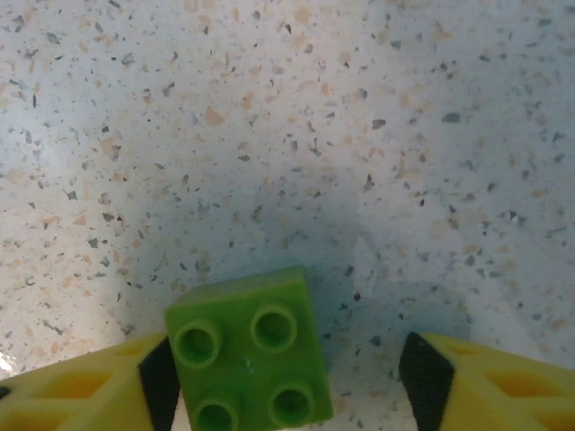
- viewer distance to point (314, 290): 9.3 centimeters
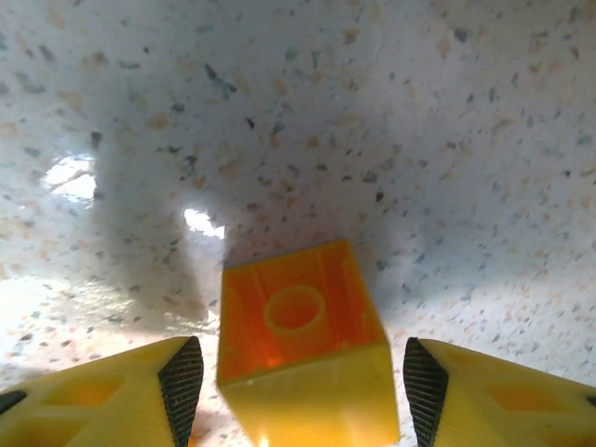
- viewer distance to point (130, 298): 9.0 centimeters
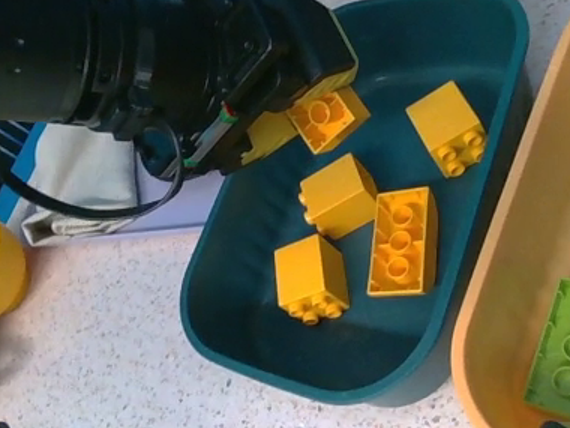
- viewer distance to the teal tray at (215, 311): 35.6 centimeters
